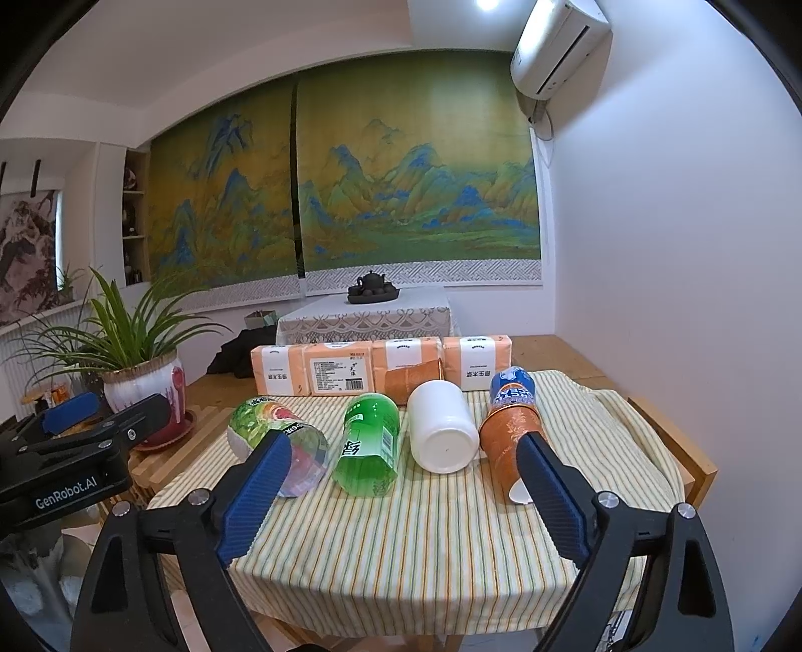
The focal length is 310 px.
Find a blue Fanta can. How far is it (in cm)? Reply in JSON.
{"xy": [511, 385], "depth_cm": 37.7}
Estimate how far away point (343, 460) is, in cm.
27.3
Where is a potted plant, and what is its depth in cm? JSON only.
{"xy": [151, 331], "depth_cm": 38.4}
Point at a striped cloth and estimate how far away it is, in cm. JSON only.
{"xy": [438, 555], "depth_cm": 21.4}
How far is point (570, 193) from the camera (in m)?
1.352
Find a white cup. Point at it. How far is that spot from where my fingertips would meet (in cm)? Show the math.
Where the fingertips would meet: pixel (404, 432), depth ≈ 12.9 cm
White cup: pixel (444, 435), depth ≈ 29.8 cm
Ahead = object depth - fingertip depth = 29.8 - 12.9 = 16.9 cm
Right of the fingertips ≈ 4.1 cm
Down from the fingertips ≈ 5.2 cm
Distance = √(ahead² + right² + down²) = √(16.9² + 4.1² + 5.2²) = 18.2 cm
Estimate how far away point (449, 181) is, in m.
1.648
